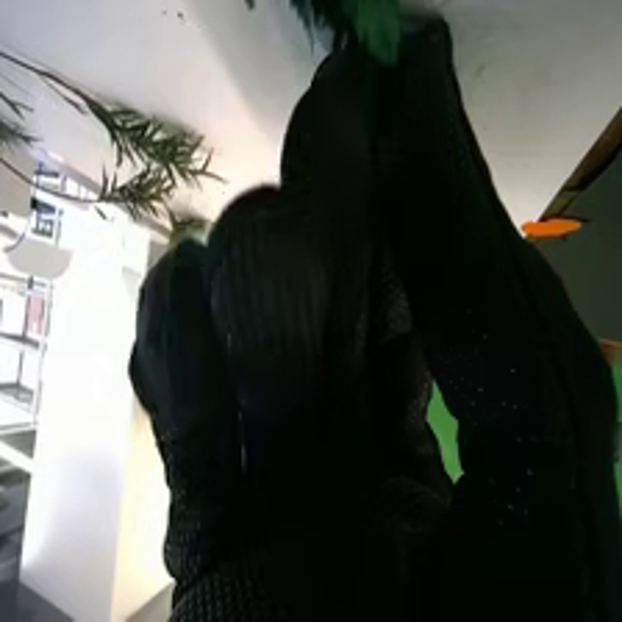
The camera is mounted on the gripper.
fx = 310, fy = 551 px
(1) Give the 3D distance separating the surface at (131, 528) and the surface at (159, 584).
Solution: ~1.7 feet
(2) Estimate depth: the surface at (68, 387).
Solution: ~9.4 feet
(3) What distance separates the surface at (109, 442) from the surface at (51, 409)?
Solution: ~2.2 feet
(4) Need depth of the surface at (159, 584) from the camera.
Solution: ~10.1 feet
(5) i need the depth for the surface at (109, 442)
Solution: ~9.1 feet
